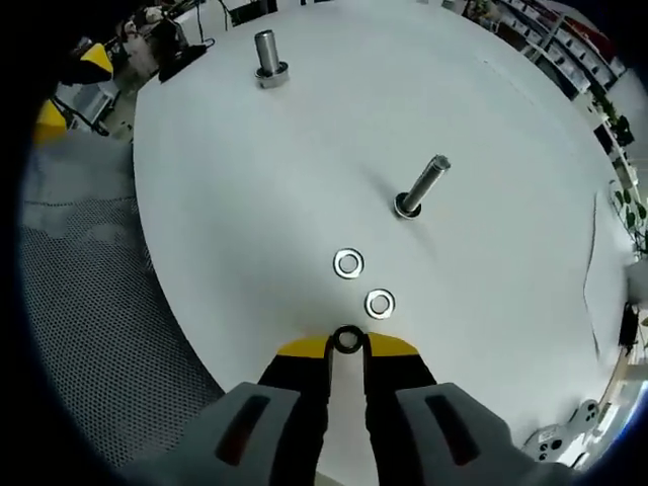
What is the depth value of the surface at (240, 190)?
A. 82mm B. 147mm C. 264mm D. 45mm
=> B
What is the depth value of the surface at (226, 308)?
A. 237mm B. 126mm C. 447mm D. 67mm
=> B
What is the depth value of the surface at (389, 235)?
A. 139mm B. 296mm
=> A
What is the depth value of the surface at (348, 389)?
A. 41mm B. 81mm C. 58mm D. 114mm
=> D
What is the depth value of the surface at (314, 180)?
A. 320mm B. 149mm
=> B
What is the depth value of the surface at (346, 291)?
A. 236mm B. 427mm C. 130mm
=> C
